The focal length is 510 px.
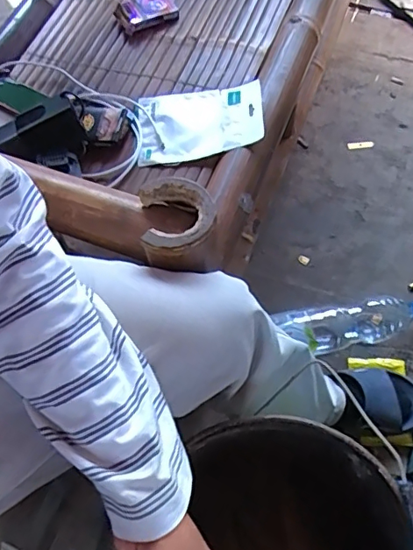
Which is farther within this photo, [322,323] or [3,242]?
[322,323]

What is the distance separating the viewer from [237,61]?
2.669 ft

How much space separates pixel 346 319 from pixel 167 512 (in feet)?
2.05

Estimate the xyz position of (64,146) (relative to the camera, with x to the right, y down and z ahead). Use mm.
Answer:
(-208, -188, 748)

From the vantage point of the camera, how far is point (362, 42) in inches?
52.13

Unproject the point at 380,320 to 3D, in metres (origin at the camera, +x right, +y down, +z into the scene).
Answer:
(0.324, 0.085, 0.962)

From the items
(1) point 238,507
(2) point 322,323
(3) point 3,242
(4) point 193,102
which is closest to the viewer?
(3) point 3,242

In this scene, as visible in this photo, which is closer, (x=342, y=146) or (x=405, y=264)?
(x=405, y=264)

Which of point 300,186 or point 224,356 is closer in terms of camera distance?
point 224,356

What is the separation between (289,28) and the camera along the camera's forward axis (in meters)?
0.85

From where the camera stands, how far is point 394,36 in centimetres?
133.0

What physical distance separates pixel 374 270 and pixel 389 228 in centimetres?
10.3

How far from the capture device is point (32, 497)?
0.72 meters

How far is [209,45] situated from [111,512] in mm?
726

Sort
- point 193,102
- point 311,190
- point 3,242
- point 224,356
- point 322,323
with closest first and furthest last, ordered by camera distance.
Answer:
1. point 3,242
2. point 224,356
3. point 193,102
4. point 322,323
5. point 311,190

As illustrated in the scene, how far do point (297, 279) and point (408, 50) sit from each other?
0.73 metres

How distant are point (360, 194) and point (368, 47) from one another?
0.48m

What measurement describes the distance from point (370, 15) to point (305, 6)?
65.5 centimetres

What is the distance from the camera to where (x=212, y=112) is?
2.538 ft

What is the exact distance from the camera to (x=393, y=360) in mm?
932

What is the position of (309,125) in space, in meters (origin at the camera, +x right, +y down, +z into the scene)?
(0.240, -0.350, 1.188)

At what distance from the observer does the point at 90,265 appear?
1.578ft

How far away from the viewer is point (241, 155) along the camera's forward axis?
0.71 meters
